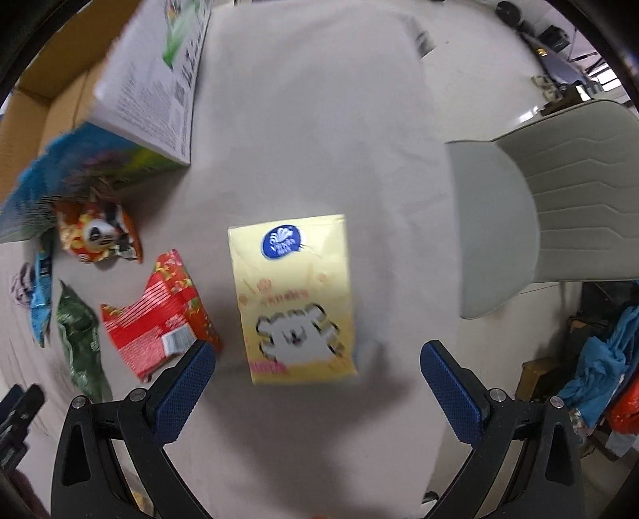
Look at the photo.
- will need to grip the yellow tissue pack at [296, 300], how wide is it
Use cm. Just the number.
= 6.9
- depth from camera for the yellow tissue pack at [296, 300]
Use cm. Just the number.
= 14.4
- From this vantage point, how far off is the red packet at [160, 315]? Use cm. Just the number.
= 13.1
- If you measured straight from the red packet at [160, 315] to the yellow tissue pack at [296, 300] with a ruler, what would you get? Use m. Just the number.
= 0.088
